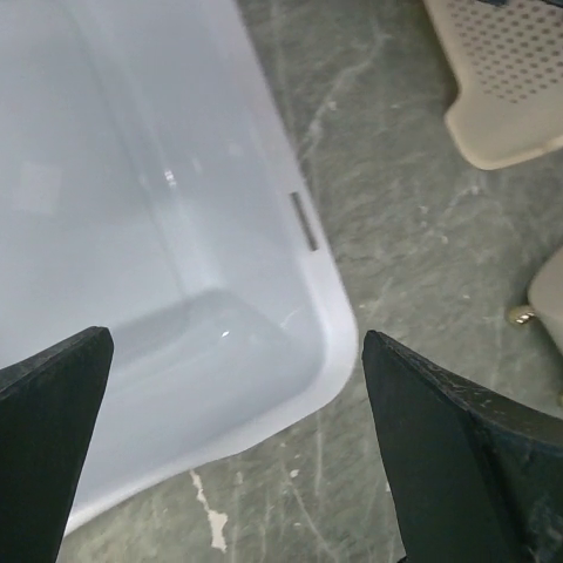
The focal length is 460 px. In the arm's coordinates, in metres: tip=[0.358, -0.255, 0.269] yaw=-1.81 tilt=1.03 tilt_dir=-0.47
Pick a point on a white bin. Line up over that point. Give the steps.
White bin: pixel (89, 169)
Where the gripper would land: (154, 339)
Error right in the picture ≈ -0.058 m
Error up in the picture ≈ 0.140 m
Picture right, in the arm's axes = (cos(yaw), sin(yaw)) = (cos(-1.81), sin(-1.81)) = (-0.237, -0.972)
Picture up, in the arm's axes = (-sin(yaw), cos(yaw)) = (0.972, -0.237)
Move = error right * picture right + error up * picture up = -0.058 * (-0.237, -0.972) + 0.140 * (0.972, -0.237) = (0.150, 0.023) m
Target = tip + move = (0.358, -0.255) + (0.150, 0.023) = (0.508, -0.232) m
Distance to move = sqrt(0.150^2 + 0.023^2) = 0.152 m
Lined up before the move (within 0.02 m)? 0.152 >= 0.02, so no
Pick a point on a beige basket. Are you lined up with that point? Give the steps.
Beige basket: pixel (543, 81)
Where the gripper would land: (154, 339)
Error right in the picture ≈ 0.324 m
Error up in the picture ≈ 0.232 m
Picture right, in the arm's axes = (cos(yaw), sin(yaw)) = (cos(-1.81), sin(-1.81)) = (-0.237, -0.972)
Picture up, in the arm's axes = (-sin(yaw), cos(yaw)) = (0.972, -0.237)
Move = error right * picture right + error up * picture up = 0.324 * (-0.237, -0.972) + 0.232 * (0.972, -0.237) = (0.149, -0.370) m
Target = tip + move = (0.358, -0.255) + (0.149, -0.370) = (0.507, -0.625) m
Distance to move = sqrt(0.149^2 + (-0.370)^2) = 0.399 m
Lined up (within 0.02 m)? 0.399 >= 0.02, so no
